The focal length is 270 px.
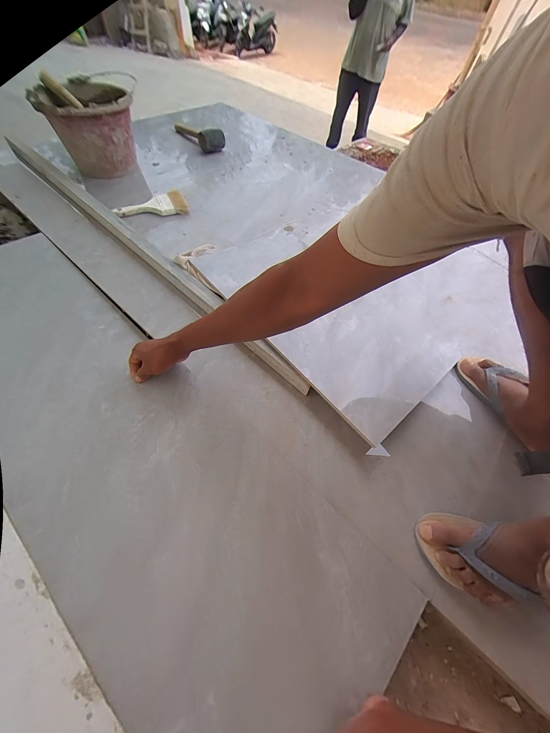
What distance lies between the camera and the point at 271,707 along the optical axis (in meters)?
0.315

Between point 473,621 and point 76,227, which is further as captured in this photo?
point 76,227

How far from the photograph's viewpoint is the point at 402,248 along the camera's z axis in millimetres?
251

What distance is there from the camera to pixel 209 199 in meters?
0.942

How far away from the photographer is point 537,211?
176 millimetres

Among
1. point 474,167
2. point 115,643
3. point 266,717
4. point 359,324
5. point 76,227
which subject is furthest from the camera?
point 76,227

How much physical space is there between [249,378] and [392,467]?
1.028 ft

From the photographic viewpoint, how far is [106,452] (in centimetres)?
46.2

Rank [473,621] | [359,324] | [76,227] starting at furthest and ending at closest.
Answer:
[76,227]
[359,324]
[473,621]

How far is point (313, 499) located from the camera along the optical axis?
0.437 metres

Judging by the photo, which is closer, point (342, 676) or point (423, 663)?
point (342, 676)

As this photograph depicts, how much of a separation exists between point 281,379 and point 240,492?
22.6 centimetres

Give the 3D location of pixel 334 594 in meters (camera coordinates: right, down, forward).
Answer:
(0.083, 0.318, 0.376)

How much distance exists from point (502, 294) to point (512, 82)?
2.498 feet

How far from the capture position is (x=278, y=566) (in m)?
0.392

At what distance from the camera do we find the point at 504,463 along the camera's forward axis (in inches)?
19.99

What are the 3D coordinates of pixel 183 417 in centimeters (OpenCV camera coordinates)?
(-16.9, 9.5, 50.0)

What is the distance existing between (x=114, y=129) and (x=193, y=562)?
1231 mm

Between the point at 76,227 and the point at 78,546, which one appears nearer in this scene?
the point at 78,546

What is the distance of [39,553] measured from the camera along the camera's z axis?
38.5 centimetres

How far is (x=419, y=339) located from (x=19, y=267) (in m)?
1.013

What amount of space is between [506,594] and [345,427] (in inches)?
11.83

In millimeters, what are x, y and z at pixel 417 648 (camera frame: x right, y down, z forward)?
(207, 411, 392)
